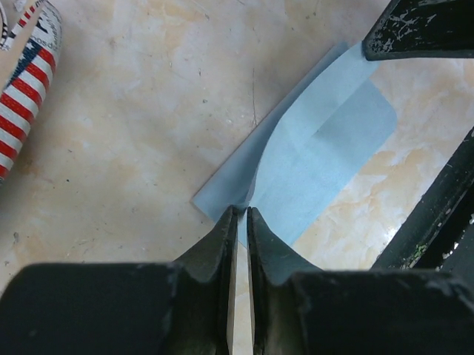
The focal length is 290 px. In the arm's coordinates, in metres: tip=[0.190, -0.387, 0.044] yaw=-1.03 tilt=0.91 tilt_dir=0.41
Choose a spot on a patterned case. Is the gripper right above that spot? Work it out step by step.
Patterned case: pixel (24, 94)
Where the gripper would land: (235, 210)
Error right in the image ~ -0.091 m
Error up in the image ~ 0.051 m
Image right, in the arm's axes = (cos(yaw), sin(yaw)) = (cos(-1.03), sin(-1.03)) = (0.515, -0.857)
Image up, in the arm's axes = (-sin(yaw), cos(yaw)) = (0.857, 0.515)
Move = error right * image right + error up * image up = -0.091 * (0.515, -0.857) + 0.051 * (0.857, 0.515) = (-0.003, 0.104) m
Target = tip + move = (0.190, -0.387) + (-0.003, 0.104) = (0.187, -0.283) m
Distance to move = sqrt((-0.003)**2 + 0.104**2) = 0.104 m
Lined up (within 0.02 m)? 0.104 >= 0.02, so no
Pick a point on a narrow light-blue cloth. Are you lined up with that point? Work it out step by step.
Narrow light-blue cloth: pixel (293, 164)
Where the gripper would land: (235, 210)
Error right in the image ~ 0.037 m
Error up in the image ~ 0.028 m
Image right, in the arm's axes = (cos(yaw), sin(yaw)) = (cos(-1.03), sin(-1.03)) = (0.515, -0.857)
Image up, in the arm's axes = (-sin(yaw), cos(yaw)) = (0.857, 0.515)
Move = error right * image right + error up * image up = 0.037 * (0.515, -0.857) + 0.028 * (0.857, 0.515) = (0.043, -0.017) m
Target = tip + move = (0.190, -0.387) + (0.043, -0.017) = (0.233, -0.404) m
Distance to move = sqrt(0.043**2 + (-0.017)**2) = 0.046 m
Lined up (within 0.02 m)? 0.046 >= 0.02, so no
